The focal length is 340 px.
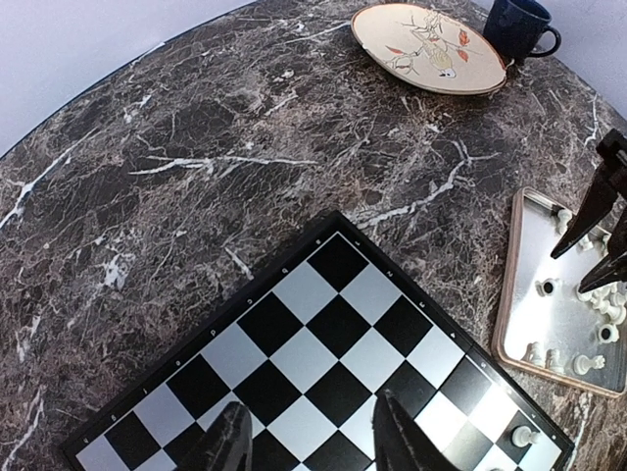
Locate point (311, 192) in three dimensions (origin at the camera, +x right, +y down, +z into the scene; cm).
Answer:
(0.5, -3.6, 27.3)

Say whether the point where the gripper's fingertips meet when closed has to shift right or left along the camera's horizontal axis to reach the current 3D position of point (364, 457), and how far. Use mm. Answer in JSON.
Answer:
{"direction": "right", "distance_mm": 35}

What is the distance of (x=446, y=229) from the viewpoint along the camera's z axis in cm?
26.5

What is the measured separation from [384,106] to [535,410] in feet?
1.01

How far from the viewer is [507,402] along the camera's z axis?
191 mm

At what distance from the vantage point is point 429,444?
6.3 centimetres

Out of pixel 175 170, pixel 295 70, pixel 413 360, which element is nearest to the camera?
pixel 413 360

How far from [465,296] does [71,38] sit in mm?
494

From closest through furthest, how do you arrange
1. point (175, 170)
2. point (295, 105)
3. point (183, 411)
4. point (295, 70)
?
point (183, 411) < point (175, 170) < point (295, 105) < point (295, 70)

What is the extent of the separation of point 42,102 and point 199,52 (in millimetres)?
213

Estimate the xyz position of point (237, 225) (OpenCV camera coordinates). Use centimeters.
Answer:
(-5.3, -0.9, 25.9)

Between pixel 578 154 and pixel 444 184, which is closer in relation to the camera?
pixel 444 184

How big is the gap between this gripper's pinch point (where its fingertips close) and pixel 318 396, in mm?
111

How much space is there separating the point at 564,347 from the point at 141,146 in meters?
0.43

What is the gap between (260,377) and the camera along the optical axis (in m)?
0.20

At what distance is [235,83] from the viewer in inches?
12.88

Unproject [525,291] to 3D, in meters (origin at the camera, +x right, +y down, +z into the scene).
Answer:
(0.188, 0.047, 0.243)

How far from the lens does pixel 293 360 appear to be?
0.663 feet

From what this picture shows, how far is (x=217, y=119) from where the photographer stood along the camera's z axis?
0.30m

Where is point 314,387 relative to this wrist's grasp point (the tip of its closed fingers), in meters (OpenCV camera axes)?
(0.004, 0.039, 0.103)

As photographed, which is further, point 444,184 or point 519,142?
point 519,142

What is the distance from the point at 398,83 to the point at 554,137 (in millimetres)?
213

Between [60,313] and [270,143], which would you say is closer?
[60,313]

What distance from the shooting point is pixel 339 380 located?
198 mm

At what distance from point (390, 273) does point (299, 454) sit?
0.446 ft

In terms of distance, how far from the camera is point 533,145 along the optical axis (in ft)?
1.04

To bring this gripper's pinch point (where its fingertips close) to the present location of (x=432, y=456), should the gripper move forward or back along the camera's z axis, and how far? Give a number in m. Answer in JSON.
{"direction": "back", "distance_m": 0.034}
